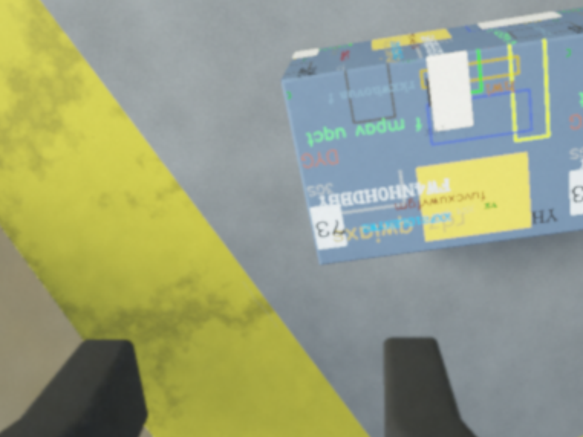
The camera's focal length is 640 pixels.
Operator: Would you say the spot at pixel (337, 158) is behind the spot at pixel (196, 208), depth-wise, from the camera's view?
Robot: No.
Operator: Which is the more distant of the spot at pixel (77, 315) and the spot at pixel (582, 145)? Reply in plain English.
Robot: The spot at pixel (77, 315) is further.
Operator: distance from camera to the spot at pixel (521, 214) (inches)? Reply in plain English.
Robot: Depth: 7.5 in.
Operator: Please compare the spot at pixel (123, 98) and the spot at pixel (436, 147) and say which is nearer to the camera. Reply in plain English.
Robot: The spot at pixel (436, 147) is the nearer one.
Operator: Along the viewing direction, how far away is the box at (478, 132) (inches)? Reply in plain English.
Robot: Roughly 7.1 in from the viewpoint.
